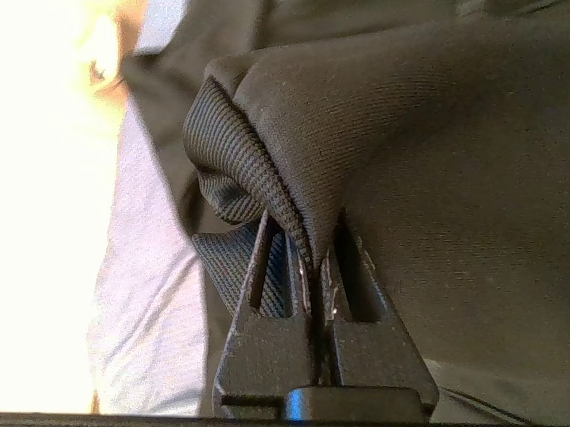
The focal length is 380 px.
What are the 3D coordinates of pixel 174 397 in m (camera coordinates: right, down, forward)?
(-0.127, 0.211, 0.431)

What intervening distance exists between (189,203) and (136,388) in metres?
0.258

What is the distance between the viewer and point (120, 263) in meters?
0.540

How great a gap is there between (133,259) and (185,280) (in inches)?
4.91

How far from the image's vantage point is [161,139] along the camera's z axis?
1.516 feet

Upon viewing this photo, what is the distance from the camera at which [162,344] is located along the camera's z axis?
1.482ft

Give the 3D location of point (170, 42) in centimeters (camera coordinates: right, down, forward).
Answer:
(-13.8, -20.4, 45.0)

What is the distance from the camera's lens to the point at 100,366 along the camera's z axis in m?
0.563

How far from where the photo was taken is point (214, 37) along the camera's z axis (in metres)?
0.394

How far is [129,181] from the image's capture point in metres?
0.543

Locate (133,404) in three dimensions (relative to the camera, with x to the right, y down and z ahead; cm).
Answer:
(-19.9, 25.0, 48.6)

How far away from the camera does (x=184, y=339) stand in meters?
0.429

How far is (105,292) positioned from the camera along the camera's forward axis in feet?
1.846

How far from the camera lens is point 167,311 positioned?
0.451 m
